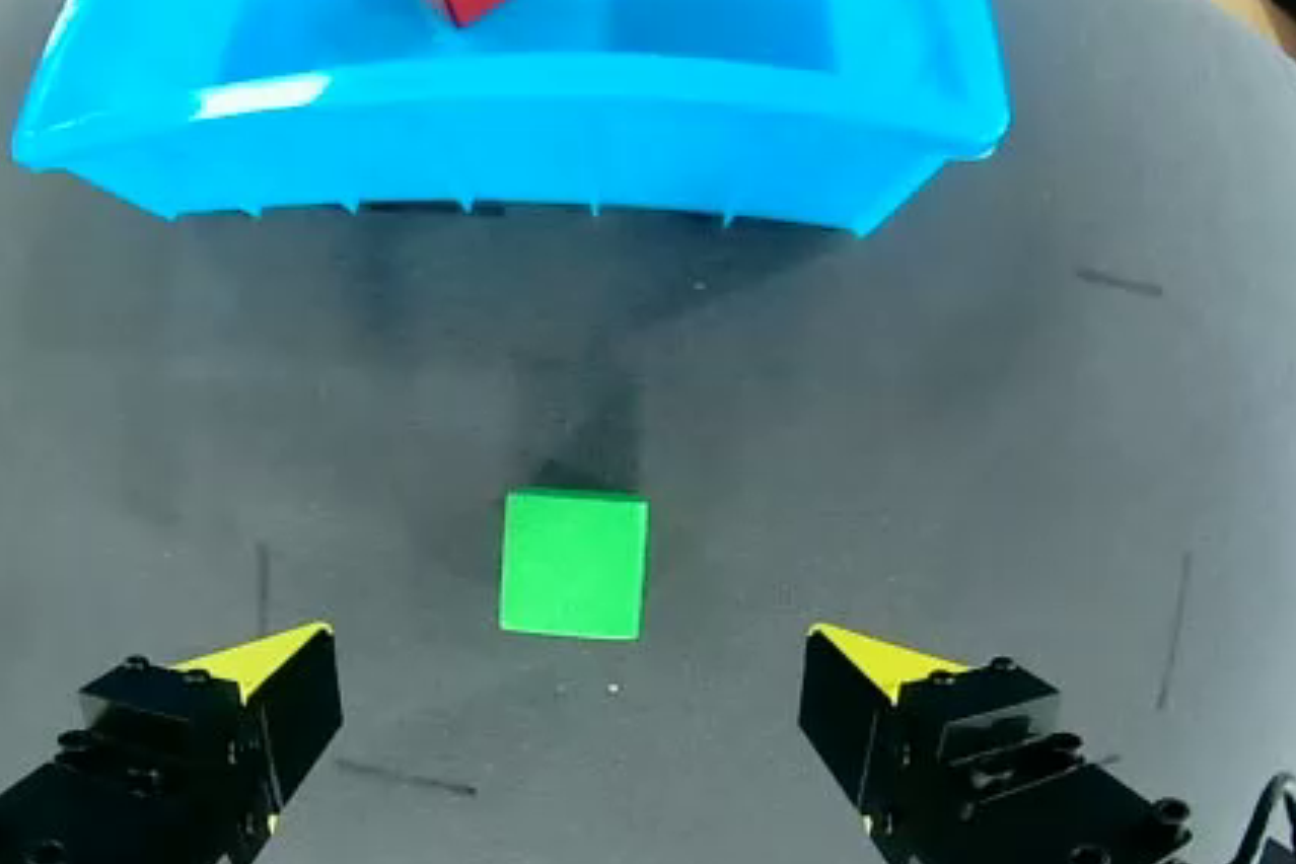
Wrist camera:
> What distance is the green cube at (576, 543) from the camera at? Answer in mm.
Around 131 mm
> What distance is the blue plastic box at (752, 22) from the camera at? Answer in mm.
Around 163 mm
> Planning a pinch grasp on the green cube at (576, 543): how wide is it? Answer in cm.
Around 3.0 cm
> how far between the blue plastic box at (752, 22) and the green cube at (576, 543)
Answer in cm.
Around 15.6 cm
